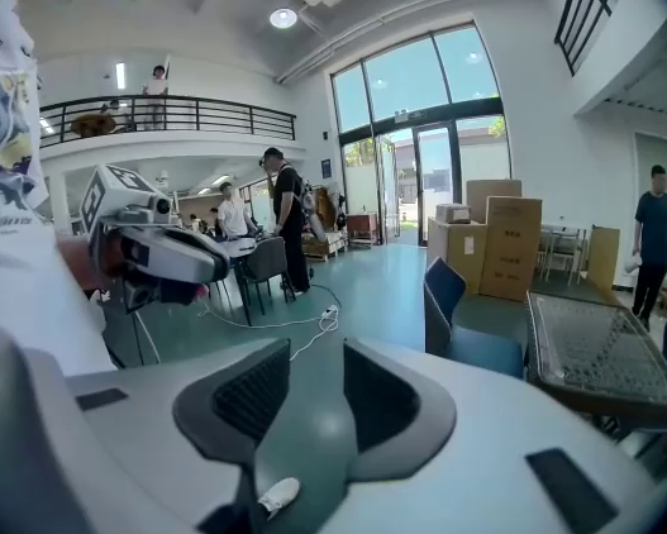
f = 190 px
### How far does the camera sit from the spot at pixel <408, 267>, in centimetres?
roughly 309.5 cm

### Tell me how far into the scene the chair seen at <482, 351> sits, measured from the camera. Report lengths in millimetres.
roughly 760 mm

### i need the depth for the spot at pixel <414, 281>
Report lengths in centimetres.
roughly 258.5 cm

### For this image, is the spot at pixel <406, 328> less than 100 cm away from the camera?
no

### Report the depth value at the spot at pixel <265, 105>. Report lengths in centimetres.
roughly 372.6 cm

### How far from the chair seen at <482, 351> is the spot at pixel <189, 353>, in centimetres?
roughly 215.4 cm

